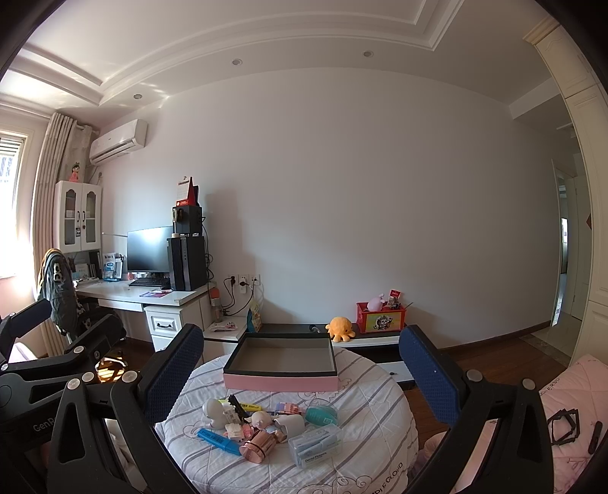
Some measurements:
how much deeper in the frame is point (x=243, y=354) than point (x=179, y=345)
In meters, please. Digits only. 0.59
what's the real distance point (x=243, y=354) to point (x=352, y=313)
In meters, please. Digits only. 1.22
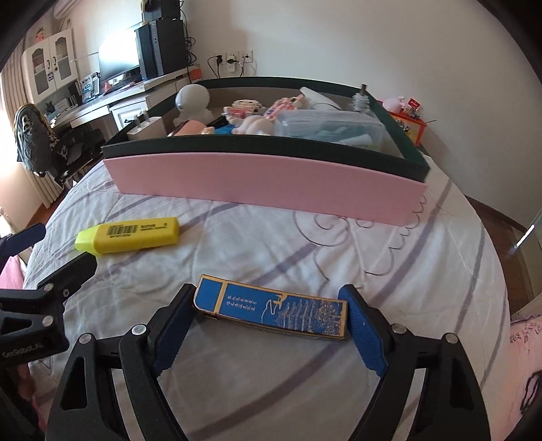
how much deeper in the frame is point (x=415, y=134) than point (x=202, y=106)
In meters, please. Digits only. 0.66
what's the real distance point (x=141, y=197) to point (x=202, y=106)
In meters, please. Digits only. 0.14
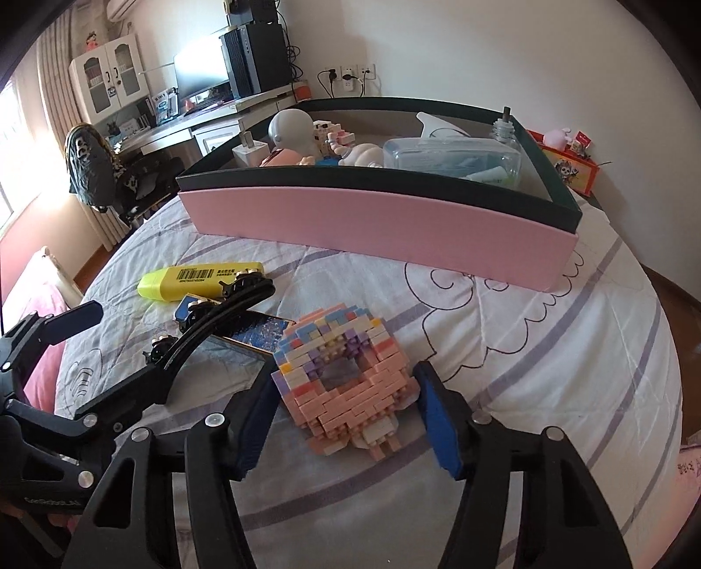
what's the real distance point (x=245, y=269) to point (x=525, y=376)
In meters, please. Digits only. 0.17
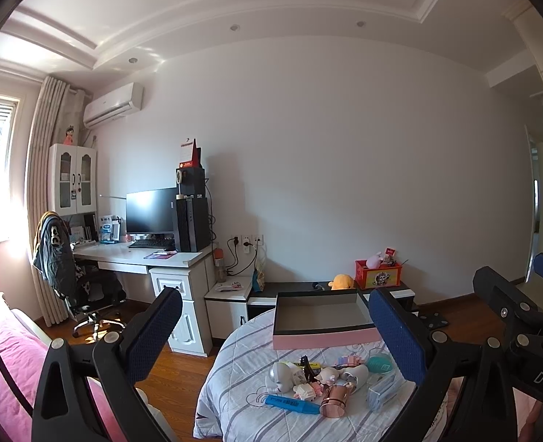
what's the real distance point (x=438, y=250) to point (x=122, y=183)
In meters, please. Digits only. 3.06
